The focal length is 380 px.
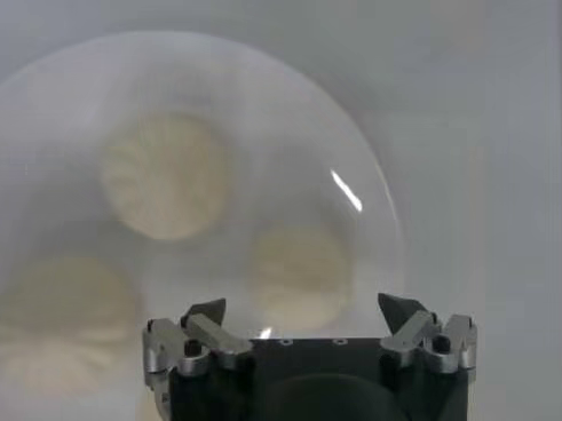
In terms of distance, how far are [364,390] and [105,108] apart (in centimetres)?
22.0

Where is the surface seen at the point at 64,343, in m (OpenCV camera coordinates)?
(-0.138, 0.085, 0.242)

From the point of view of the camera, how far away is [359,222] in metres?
0.303

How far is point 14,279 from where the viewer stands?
231 millimetres

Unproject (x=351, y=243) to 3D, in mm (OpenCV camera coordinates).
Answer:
(57, 26, 303)

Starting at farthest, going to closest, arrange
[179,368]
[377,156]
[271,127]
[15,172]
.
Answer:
1. [377,156]
2. [271,127]
3. [15,172]
4. [179,368]

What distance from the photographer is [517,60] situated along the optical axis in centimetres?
37.5

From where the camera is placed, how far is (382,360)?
149mm

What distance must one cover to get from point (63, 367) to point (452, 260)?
1.051ft

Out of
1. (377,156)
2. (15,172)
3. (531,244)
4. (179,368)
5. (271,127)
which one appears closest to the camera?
(179,368)

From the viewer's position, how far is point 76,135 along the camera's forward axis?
0.781ft

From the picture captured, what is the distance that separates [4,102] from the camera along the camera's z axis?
0.717 ft

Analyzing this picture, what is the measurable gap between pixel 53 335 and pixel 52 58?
0.169 metres

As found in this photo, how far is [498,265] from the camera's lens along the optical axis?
0.366 metres

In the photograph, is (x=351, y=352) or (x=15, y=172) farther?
(x=15, y=172)

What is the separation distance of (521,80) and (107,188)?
395 millimetres

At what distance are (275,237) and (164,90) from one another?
0.128 m

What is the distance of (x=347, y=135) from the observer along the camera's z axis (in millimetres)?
293

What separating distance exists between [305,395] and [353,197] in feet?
0.637

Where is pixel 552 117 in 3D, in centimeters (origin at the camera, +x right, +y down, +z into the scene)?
(28.4, -9.8, 39.0)

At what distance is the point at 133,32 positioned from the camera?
0.261 metres

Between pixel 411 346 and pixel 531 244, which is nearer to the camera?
pixel 411 346

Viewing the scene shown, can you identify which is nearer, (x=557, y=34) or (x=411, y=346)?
(x=411, y=346)
